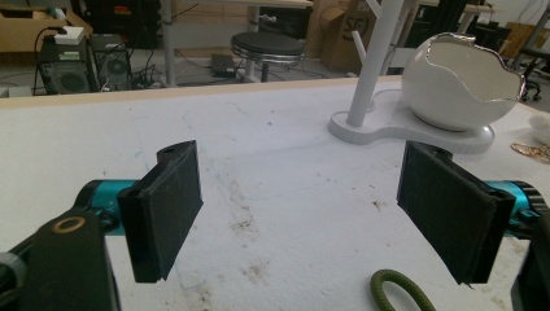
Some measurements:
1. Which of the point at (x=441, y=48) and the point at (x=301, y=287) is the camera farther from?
the point at (x=441, y=48)
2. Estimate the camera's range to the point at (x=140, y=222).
2.6 inches
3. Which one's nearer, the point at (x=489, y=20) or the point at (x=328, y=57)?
the point at (x=328, y=57)
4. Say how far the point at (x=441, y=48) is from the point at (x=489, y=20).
158.9 inches
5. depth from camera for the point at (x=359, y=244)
8.2 inches
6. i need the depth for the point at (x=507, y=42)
132.0 inches
